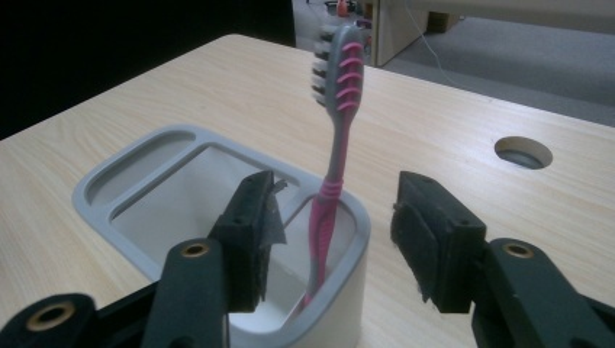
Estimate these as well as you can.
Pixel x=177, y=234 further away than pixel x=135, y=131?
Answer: No
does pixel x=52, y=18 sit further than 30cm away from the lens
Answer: Yes
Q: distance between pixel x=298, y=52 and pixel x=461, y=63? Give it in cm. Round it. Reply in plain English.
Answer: I'd say 144cm.
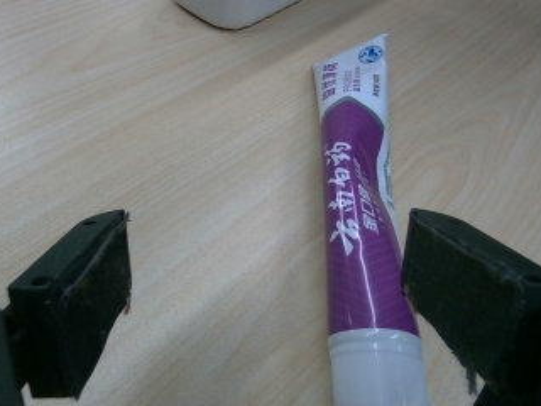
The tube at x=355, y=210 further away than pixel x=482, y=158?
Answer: No
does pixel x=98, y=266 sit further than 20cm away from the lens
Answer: No
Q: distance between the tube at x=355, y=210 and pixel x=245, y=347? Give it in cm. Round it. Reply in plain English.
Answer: I'd say 6cm.
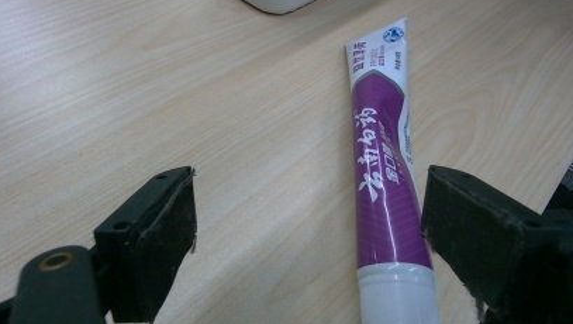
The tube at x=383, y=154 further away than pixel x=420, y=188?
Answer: No
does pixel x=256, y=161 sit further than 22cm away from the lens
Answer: No
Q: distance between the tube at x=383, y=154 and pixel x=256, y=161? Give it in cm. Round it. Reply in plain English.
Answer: I'd say 6cm.
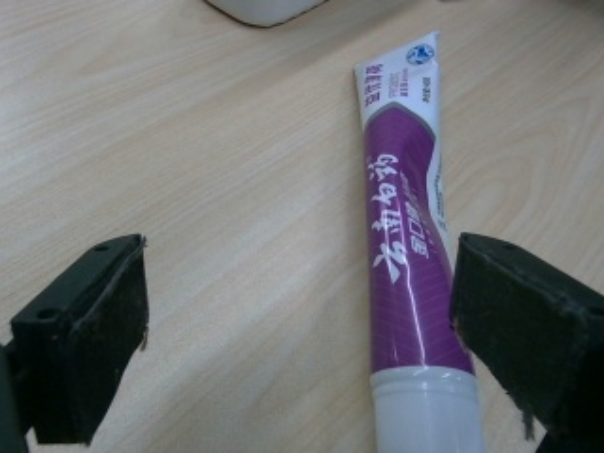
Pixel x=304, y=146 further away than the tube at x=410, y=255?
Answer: Yes
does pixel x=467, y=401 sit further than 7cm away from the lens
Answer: Yes
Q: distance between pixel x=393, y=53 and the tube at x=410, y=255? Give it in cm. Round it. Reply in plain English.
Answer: I'd say 13cm.
